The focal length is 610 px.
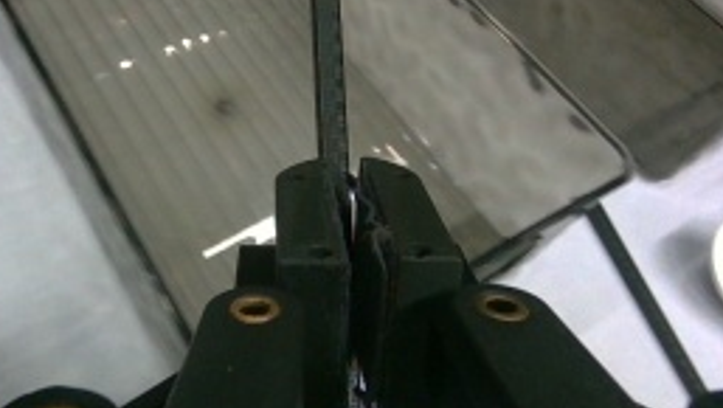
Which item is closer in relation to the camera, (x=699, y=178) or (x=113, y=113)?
(x=113, y=113)

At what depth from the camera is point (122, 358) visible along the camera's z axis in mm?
209

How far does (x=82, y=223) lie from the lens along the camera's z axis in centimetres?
22.9

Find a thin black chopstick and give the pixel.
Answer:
(327,37)

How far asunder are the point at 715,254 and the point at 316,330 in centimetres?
25.0

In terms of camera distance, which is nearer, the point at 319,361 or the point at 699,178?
the point at 319,361

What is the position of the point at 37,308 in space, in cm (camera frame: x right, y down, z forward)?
(-11.7, 3.8, 20.9)

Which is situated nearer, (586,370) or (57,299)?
(586,370)

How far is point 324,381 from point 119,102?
21.8 cm

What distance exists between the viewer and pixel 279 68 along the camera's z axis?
0.960 feet

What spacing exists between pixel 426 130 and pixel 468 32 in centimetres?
5.7

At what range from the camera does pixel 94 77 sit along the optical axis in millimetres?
263

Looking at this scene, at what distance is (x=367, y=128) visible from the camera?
0.288 metres

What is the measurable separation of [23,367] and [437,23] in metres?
0.204

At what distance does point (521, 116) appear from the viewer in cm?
24.2

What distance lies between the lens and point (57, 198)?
0.232 m

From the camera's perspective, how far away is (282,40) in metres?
0.302

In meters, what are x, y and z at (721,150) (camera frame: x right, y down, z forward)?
(0.185, -0.028, 0.341)
